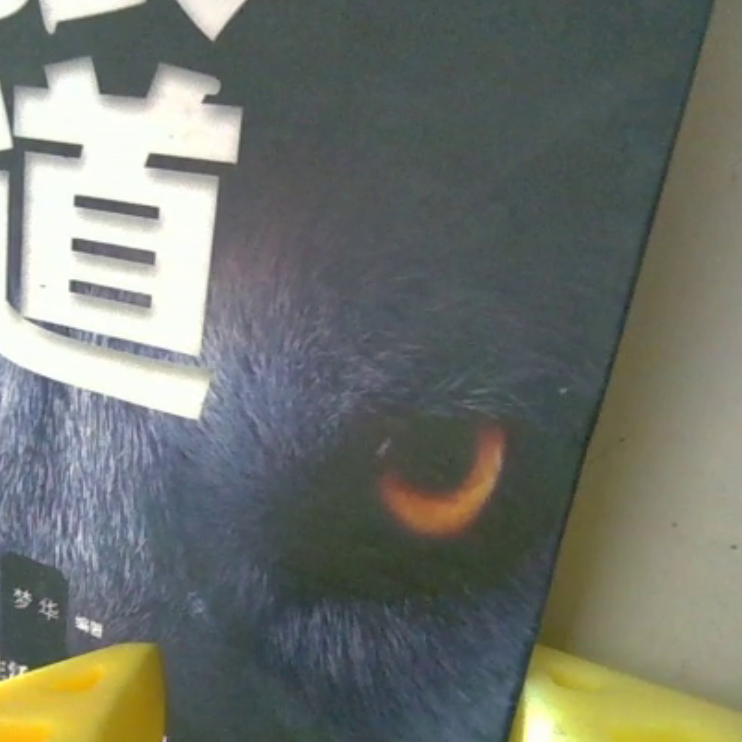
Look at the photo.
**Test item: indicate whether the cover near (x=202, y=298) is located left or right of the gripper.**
Left.

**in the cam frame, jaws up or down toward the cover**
Up.

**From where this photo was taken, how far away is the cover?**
3.7 inches.

